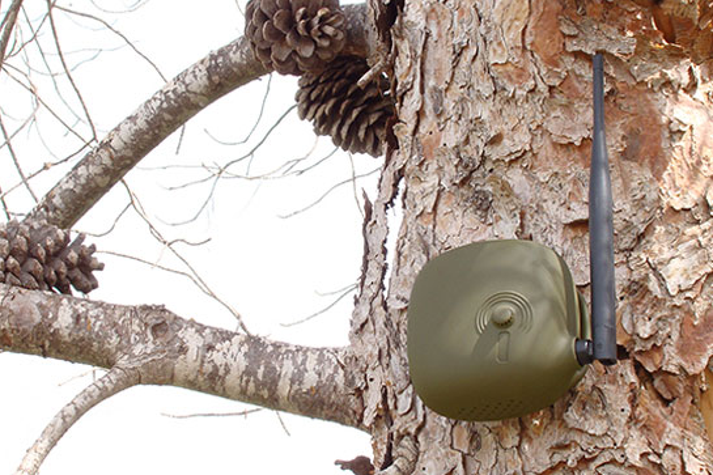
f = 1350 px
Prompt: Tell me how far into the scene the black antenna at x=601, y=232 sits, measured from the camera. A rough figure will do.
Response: 0.71 metres.

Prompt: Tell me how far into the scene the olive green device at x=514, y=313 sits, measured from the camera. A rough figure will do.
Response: 0.69 metres.

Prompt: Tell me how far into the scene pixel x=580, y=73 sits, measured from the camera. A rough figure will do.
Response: 0.77 metres.

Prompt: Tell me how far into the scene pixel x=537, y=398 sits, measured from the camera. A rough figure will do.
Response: 0.69 metres.

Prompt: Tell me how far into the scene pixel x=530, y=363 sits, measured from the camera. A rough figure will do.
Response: 0.68 metres.

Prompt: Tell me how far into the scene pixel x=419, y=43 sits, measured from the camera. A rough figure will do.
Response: 0.83 metres.

